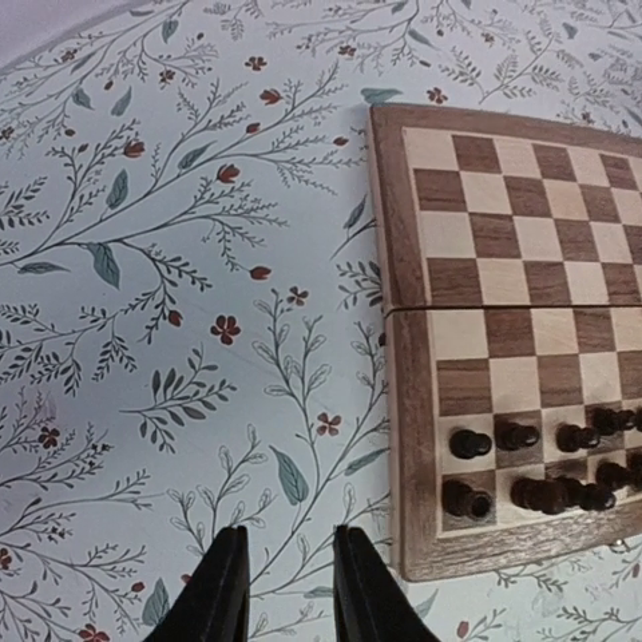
The distance from the fingertips to the small pawn at pixel (468,444) is 15.1 cm.
Only counting the approach direction, the board at pixel (551,257) is forward of the fingertip plane by 17.5 cm.
With respect to the gripper tips, the lateral displacement of the board at pixel (551,257) is 15.8 cm to the right.
In the gripper frame, the vertical correction needed to align with the board at pixel (551,257) is 1.3 cm up.
